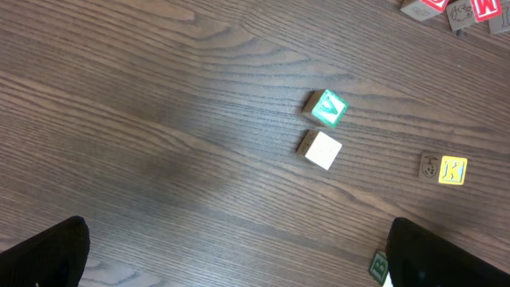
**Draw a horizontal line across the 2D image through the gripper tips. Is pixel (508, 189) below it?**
no

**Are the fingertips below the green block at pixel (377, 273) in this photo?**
no

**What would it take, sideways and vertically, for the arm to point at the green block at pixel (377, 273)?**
16.1 cm to the right and 20.7 cm down

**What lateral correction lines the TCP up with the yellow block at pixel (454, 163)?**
23.7 cm to the right

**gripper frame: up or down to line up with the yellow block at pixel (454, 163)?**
down

